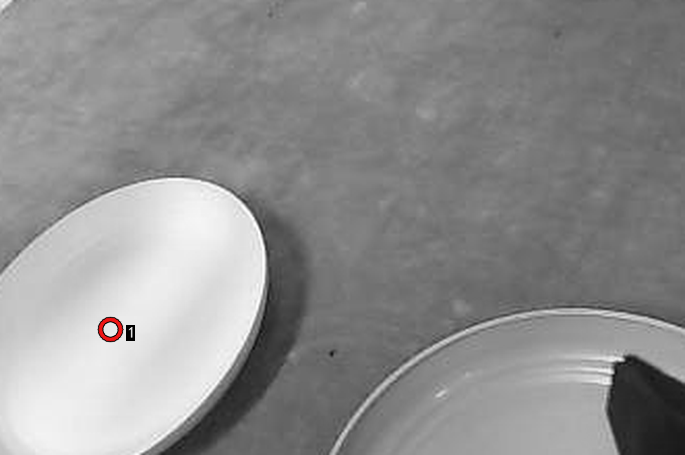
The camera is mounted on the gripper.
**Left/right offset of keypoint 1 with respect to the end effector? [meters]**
Best guess: 0.091 metres to the left.

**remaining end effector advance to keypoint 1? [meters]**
0.366 metres.

